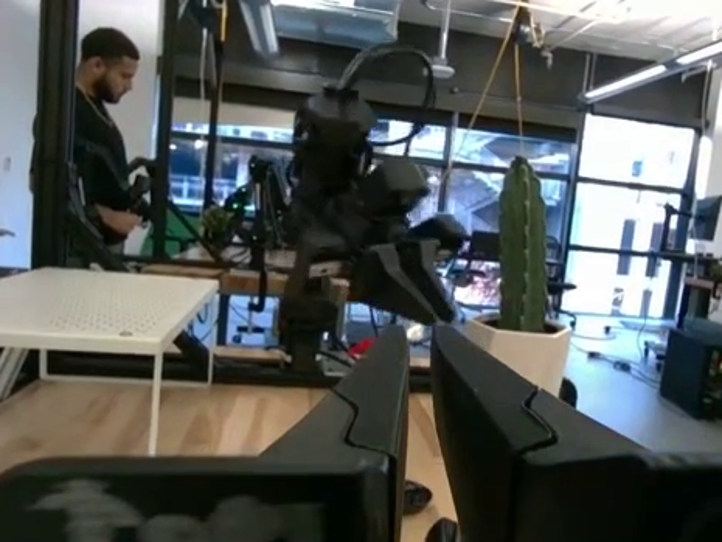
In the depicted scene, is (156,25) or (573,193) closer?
(156,25)

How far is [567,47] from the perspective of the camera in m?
4.538

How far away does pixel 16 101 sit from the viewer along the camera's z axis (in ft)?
10.802

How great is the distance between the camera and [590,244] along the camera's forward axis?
4.785m

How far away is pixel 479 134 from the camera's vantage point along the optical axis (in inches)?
182.71

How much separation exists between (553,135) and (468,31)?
4.059ft

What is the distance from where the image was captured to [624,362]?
403.7 cm

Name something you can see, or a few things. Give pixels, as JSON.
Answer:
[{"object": "person", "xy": [103, 138]}]

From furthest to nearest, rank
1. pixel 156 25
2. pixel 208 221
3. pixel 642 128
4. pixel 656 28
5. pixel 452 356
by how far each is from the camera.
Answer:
pixel 642 128
pixel 656 28
pixel 156 25
pixel 208 221
pixel 452 356

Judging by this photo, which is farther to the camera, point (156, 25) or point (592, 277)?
point (592, 277)

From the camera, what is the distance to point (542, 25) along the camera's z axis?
167.39 inches

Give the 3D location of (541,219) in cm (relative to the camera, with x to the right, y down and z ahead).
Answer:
(24.5, -7.0, 67.8)

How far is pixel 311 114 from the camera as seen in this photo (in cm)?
44.8

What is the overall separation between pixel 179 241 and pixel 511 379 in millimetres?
2349

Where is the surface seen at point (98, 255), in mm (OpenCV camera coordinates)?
(-376, -23, 739)

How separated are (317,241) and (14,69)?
148.29 inches

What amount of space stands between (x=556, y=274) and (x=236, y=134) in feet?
10.576

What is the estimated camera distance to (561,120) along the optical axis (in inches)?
183.11
